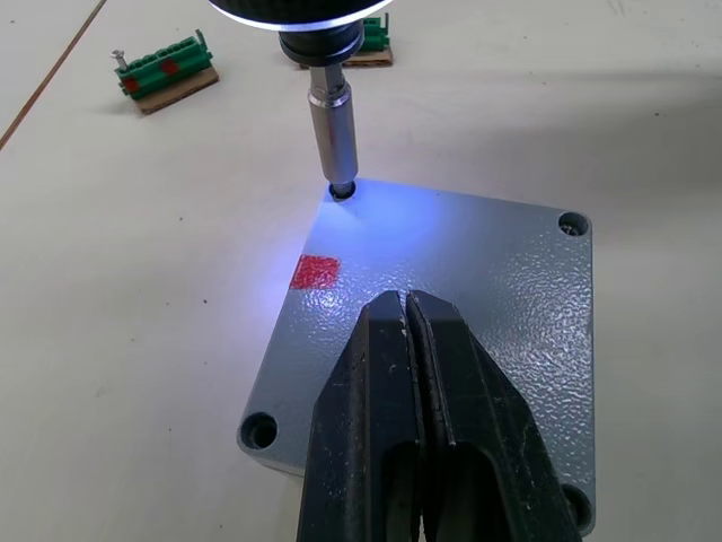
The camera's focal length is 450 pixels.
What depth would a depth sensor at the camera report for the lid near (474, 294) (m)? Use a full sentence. Looking through the camera, the lid near (474, 294) is about 0.108 m away.
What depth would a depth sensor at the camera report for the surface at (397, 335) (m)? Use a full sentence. Looking through the camera, the surface at (397, 335) is about 0.077 m away.
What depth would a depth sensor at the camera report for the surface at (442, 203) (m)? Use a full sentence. Looking through the camera, the surface at (442, 203) is about 0.124 m away.
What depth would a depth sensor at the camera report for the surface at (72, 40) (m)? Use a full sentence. Looking through the camera, the surface at (72, 40) is about 0.248 m away.
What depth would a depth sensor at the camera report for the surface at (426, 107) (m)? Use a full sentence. Looking through the camera, the surface at (426, 107) is about 0.208 m away.
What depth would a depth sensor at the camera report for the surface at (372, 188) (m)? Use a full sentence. Looking through the camera, the surface at (372, 188) is about 0.130 m away.
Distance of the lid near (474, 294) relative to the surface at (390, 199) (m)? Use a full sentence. Between the surface at (390, 199) and the lid near (474, 294), the distance is 0.038 m.
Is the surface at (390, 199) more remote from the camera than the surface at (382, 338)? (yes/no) Yes.
